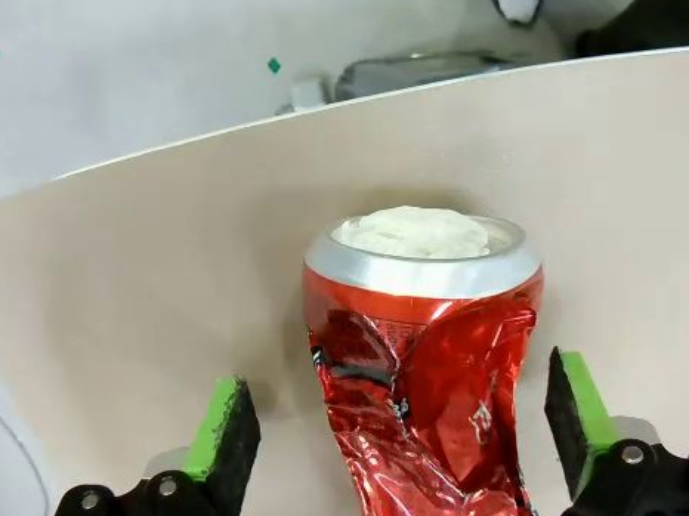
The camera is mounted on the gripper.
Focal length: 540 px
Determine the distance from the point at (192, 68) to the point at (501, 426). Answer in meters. ~0.913 meters.
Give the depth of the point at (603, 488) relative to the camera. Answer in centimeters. ~8.0 centimeters.
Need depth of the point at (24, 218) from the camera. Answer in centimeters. ~13.0 centimeters.
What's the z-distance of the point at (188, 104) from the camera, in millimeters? ~913 millimeters.
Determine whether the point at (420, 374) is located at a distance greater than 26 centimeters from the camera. No.
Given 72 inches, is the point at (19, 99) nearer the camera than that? Yes.
